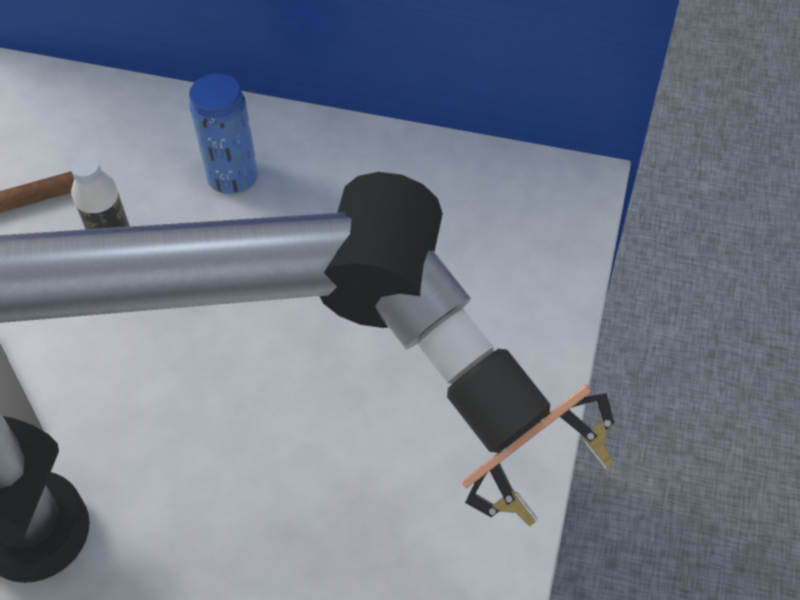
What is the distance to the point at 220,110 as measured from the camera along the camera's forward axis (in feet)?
3.917

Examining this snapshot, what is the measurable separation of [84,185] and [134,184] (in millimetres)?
146

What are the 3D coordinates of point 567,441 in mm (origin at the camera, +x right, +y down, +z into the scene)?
(172, 145, 1114)

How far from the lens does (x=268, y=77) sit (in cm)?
137.8

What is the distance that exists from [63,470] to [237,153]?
0.404 metres

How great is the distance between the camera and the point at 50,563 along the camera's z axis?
1016mm

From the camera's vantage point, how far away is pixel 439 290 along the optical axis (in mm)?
777

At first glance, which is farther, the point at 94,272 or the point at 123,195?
the point at 123,195

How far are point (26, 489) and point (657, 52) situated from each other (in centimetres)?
78.5

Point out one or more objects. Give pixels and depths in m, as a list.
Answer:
- bottle (96,195): 1.186 m

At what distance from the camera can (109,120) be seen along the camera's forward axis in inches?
54.49

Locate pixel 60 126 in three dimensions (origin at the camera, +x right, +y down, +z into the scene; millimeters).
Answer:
(-431, -220, 1379)

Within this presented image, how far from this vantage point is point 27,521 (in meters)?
0.948

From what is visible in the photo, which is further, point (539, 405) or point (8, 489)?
point (8, 489)

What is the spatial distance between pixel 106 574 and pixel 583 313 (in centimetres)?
56.8

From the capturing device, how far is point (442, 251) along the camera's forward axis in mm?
1257

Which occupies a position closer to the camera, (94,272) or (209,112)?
(94,272)

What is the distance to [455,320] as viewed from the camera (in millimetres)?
782
